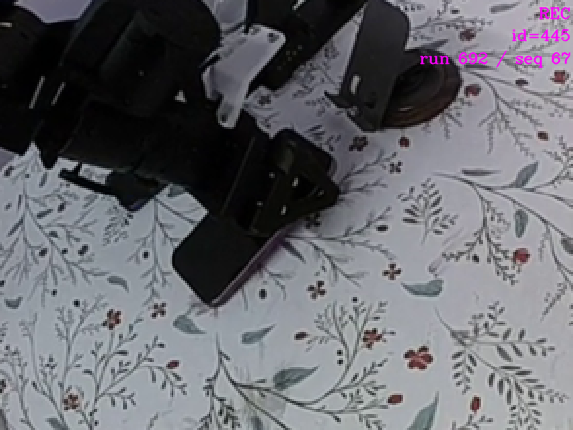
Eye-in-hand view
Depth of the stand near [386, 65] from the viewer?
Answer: 46.2 centimetres
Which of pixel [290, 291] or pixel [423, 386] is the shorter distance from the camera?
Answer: pixel [423, 386]
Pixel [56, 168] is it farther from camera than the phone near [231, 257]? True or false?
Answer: true
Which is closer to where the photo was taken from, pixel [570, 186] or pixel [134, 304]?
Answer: pixel [570, 186]
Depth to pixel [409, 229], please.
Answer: 42.5 centimetres
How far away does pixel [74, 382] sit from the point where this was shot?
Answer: 46.0 centimetres
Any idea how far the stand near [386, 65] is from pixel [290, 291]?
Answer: 18.9 centimetres
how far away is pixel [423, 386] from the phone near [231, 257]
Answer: 18.2 centimetres
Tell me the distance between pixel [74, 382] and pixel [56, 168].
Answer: 29.1 centimetres
